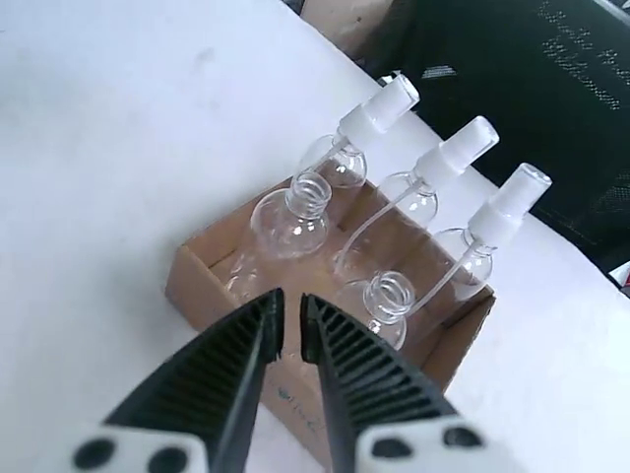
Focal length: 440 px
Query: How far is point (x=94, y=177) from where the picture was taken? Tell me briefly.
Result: Point (x=94, y=177) sits about 30.6 centimeters away.
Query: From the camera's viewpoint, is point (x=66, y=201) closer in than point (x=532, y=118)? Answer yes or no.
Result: yes
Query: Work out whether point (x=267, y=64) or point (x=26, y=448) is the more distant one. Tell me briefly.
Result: Point (x=267, y=64), by depth.
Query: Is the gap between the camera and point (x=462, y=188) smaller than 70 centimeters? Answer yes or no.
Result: yes
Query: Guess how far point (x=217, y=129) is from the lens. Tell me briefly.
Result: Around 37.9 centimeters.
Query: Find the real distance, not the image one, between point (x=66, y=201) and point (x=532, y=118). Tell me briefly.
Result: Just about 54.2 centimeters.
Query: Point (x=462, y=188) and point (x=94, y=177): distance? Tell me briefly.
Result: ~34.4 centimeters
